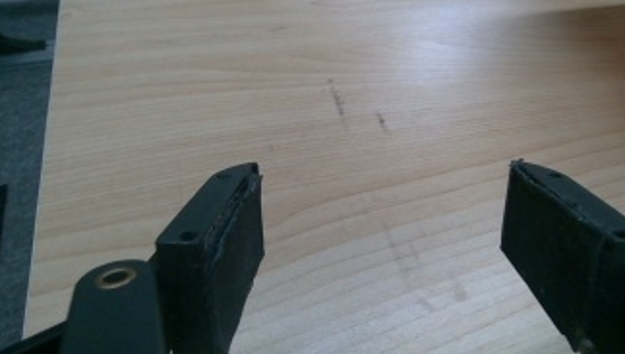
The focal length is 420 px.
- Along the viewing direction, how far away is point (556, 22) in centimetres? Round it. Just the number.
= 30
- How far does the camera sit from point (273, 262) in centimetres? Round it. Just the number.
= 18
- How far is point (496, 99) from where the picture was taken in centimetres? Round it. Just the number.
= 25
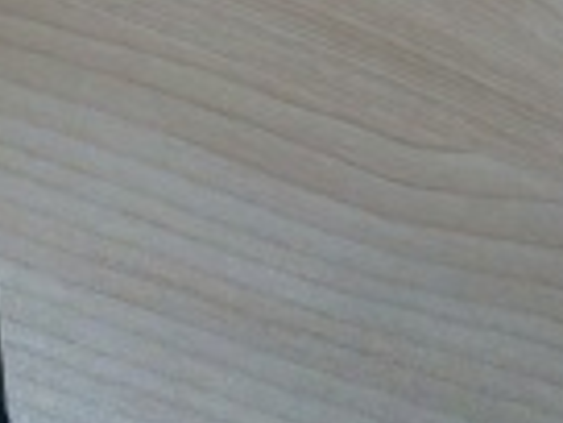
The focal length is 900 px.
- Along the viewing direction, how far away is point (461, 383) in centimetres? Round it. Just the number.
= 17
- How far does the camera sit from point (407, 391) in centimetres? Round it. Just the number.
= 17
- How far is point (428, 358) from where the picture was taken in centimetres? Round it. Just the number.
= 17
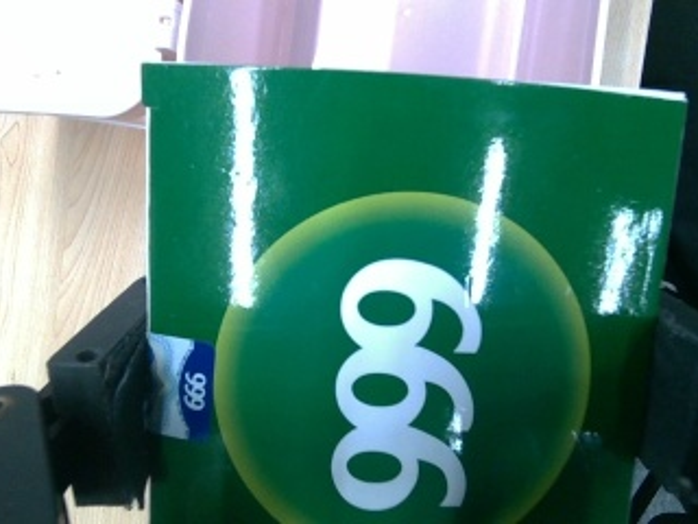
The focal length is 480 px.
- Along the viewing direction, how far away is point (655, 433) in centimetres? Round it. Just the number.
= 7
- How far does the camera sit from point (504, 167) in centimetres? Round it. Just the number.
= 7
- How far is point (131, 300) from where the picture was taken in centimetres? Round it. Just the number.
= 8
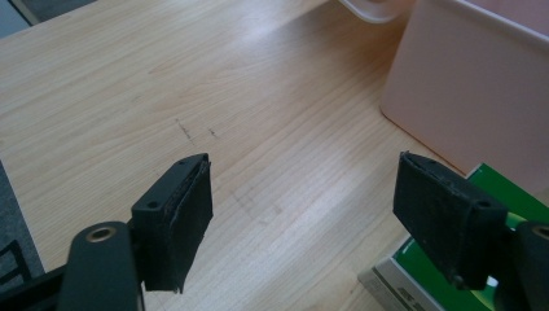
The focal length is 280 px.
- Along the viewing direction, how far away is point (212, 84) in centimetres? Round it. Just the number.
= 31
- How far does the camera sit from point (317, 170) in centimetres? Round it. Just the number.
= 25
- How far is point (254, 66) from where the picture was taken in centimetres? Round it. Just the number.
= 32
